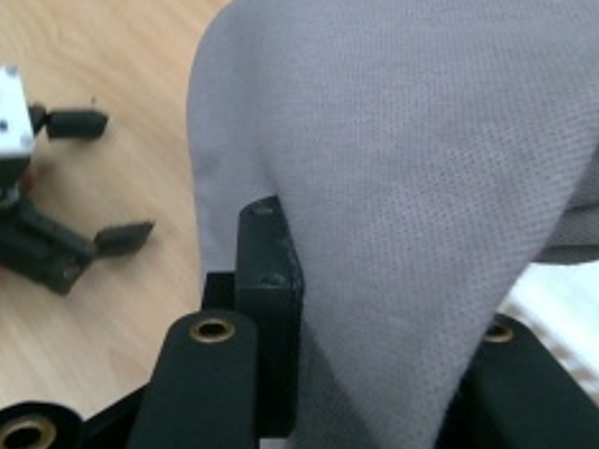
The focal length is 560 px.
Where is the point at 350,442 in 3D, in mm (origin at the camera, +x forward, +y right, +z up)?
(76, 7, -29)

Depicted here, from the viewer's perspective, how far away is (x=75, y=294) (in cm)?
37.4

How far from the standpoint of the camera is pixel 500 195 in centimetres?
6.7

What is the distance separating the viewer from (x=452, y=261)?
6.7 cm

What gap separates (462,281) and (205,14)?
16.09 inches

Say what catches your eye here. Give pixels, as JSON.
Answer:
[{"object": "grey knitted cloth", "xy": [396, 159]}]

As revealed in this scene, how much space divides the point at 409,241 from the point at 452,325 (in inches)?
0.50

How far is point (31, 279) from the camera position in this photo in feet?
1.043

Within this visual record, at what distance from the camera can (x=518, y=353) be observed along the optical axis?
71 millimetres

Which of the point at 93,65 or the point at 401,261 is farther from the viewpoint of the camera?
the point at 93,65

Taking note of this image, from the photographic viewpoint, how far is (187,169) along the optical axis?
0.386 m

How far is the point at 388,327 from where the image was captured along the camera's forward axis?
7.1cm

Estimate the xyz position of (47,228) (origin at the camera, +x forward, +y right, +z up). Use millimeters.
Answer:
(319, -149, -2)

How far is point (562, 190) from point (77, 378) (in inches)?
14.01

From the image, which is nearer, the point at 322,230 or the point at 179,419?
the point at 179,419

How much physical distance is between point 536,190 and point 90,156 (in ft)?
1.278

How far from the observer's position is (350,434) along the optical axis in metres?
0.076

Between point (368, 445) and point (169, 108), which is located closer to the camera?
point (368, 445)
